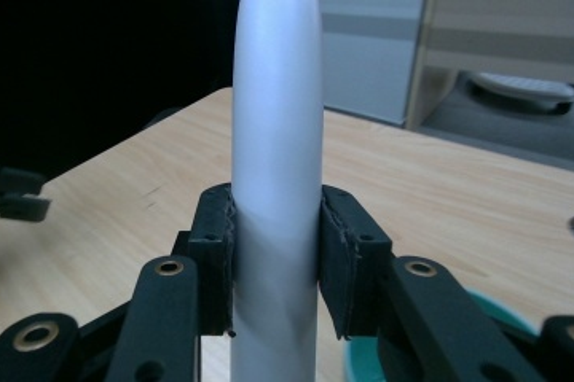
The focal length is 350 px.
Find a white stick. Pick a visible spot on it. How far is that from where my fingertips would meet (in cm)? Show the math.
Where the fingertips would meet: at (270, 210), depth ≈ 11.2 cm
White stick: at (278, 107), depth ≈ 8.5 cm
Forward = object depth − fingertip depth = 8.5 − 11.2 = -2.7 cm
Right of the fingertips ≈ 0.0 cm
Down from the fingertips ≈ -2.7 cm
Total distance = √(forward² + right² + down²) = √((-2.7)² + 0.0² + (-2.7)²) = 3.8 cm
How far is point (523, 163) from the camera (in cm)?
38.4
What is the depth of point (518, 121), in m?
1.494
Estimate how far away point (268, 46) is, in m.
0.084
